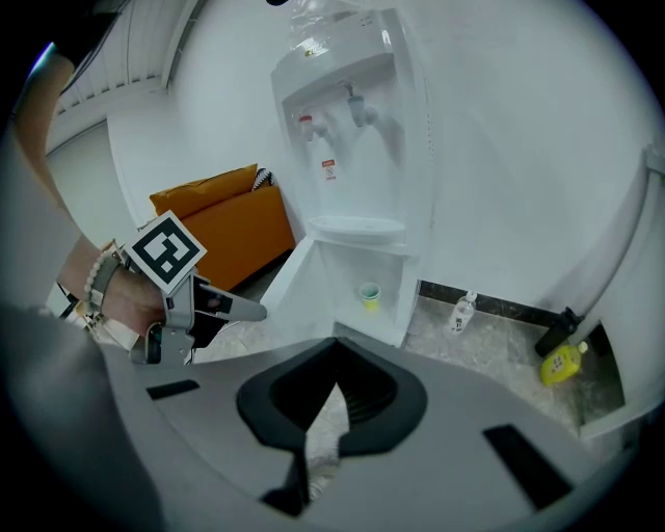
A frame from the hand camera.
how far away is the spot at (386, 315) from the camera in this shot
22 in
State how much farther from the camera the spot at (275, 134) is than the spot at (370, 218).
11 in
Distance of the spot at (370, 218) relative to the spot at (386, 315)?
15 in
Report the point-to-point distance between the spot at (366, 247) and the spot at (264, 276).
35 in
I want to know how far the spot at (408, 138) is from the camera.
7 in
